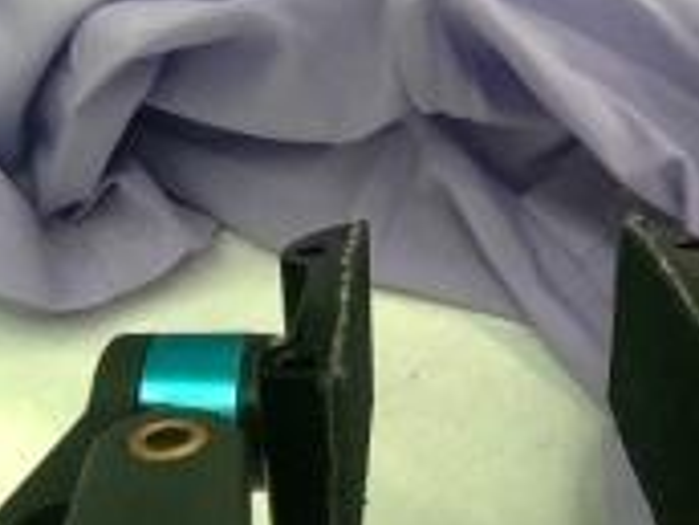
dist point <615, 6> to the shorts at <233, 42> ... 2.8 inches
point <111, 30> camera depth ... 6.9 inches
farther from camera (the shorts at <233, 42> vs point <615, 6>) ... The shorts at <233, 42>
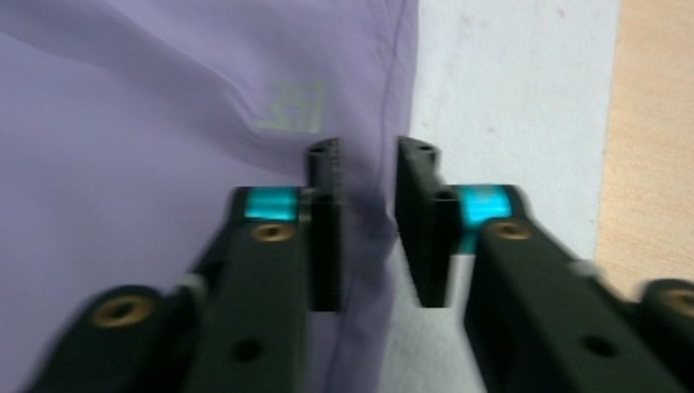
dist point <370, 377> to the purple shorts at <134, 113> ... 4.0 inches
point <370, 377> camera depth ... 3.6 inches
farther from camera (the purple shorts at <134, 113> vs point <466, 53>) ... Point <466, 53>
